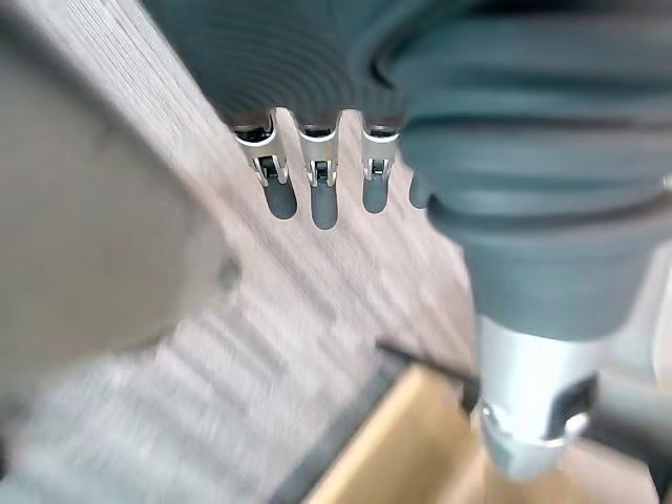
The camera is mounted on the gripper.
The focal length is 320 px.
Operator: Tell me: the surface at 579,425 or the surface at 80,47, which is nearer the camera?
[A] the surface at 579,425 [B] the surface at 80,47
Robot: [A]
Operator: What's the depth of the surface at 184,99 in this frame?
[A] 443 mm [B] 208 mm
Robot: [A]
Operator: Pick the nearer of the surface at 286,275 and the surface at 58,397.
[A] the surface at 58,397 [B] the surface at 286,275
Robot: [A]
Operator: is the camera less than 1100 mm away from the surface at 379,456
[A] Yes [B] No
Robot: [A]
Operator: Where along the depth axis is the surface at 555,374, counting from the camera?
[A] 68 mm [B] 153 mm [C] 102 mm [D] 230 mm
Robot: [A]
Operator: How far is it from the surface at 184,99 over to the surface at 58,397?
[A] 697 mm [B] 414 mm [C] 1172 mm
Robot: [B]
